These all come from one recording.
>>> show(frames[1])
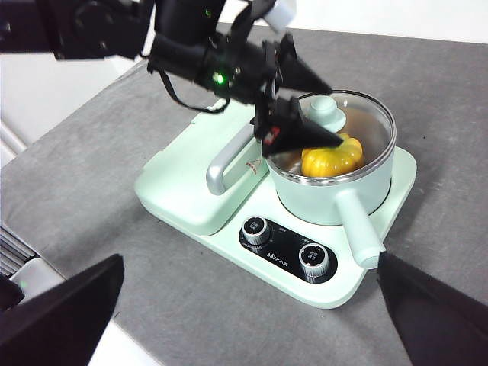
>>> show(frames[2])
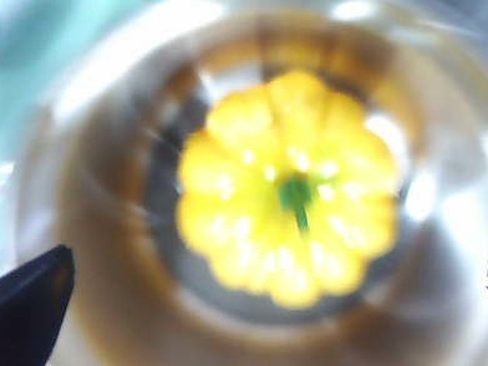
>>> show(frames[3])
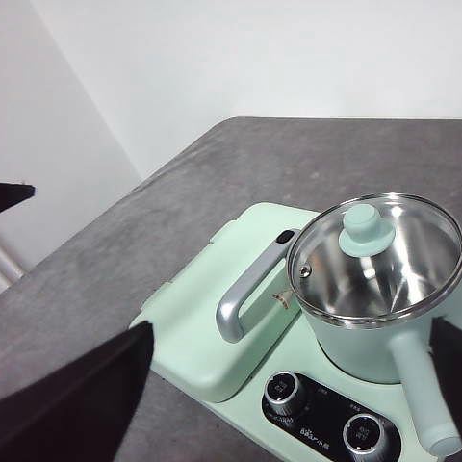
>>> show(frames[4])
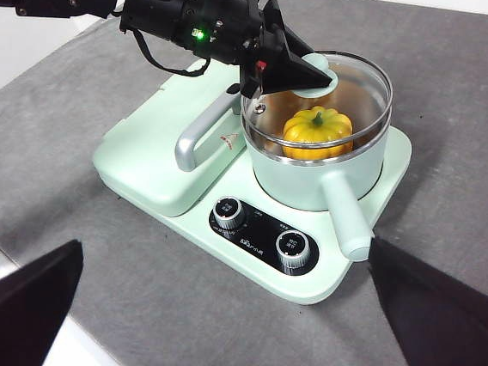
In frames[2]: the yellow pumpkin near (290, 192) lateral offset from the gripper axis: Right 0.3 cm
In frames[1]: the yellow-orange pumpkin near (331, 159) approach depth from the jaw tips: 31.2 cm
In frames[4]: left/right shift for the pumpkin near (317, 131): Right 10.4 cm
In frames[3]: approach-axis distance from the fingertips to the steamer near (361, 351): 19.4 cm
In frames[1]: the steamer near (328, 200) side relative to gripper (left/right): Right
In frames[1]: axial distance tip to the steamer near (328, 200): 25.4 cm
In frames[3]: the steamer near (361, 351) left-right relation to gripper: Right
